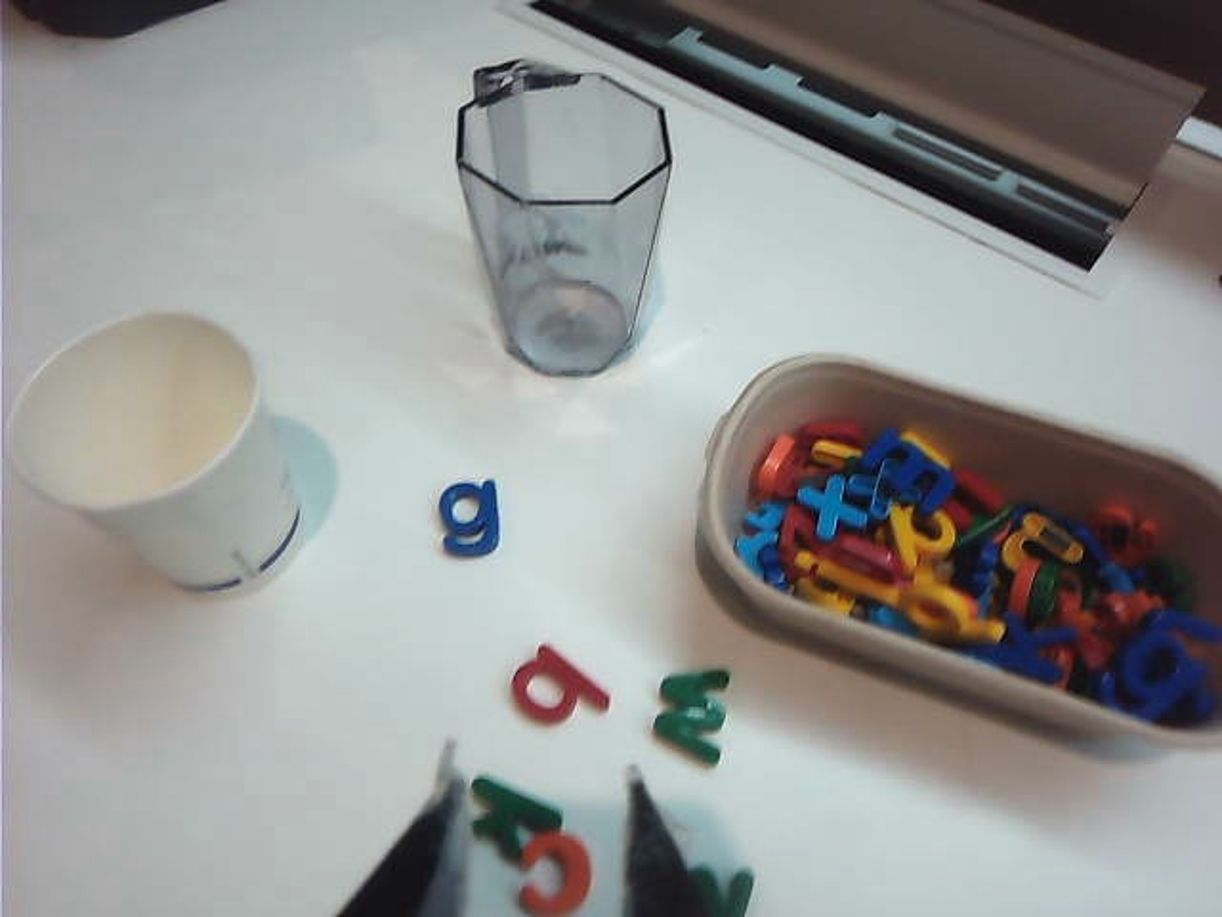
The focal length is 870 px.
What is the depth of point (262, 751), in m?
0.288
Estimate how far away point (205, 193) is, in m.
0.442
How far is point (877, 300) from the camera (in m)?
0.419
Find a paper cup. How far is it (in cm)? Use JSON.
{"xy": [142, 430], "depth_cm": 30.5}
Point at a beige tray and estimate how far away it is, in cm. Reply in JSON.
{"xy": [1045, 463], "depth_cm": 32.7}
